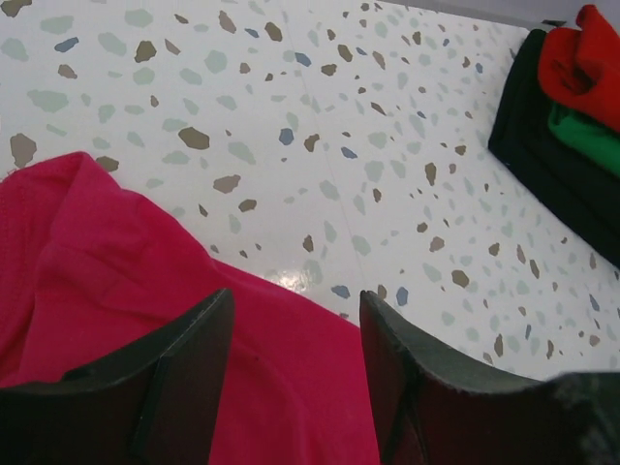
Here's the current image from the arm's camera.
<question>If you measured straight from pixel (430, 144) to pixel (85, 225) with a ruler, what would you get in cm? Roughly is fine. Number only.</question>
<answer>30</answer>
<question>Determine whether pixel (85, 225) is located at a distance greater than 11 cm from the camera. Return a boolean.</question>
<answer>true</answer>
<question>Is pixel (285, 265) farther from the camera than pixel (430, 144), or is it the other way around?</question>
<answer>pixel (430, 144)</answer>
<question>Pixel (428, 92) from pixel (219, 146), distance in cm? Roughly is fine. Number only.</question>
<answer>24</answer>
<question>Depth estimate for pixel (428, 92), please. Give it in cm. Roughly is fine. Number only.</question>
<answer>39</answer>
